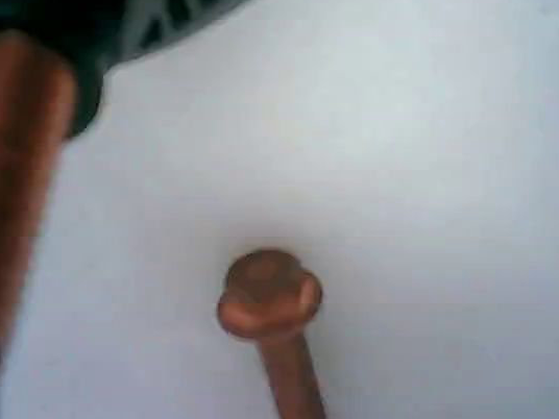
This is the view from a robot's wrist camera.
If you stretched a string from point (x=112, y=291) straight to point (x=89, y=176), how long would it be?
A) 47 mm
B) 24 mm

B)

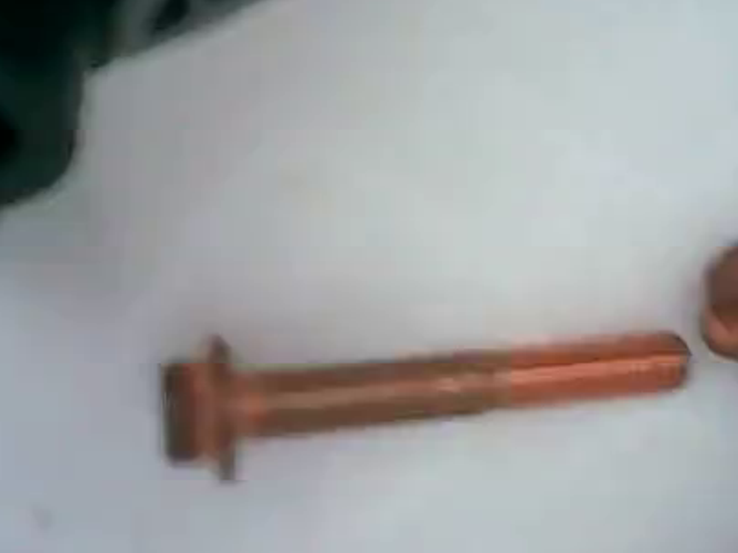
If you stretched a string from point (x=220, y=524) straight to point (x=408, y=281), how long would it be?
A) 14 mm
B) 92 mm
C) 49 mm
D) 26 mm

C)

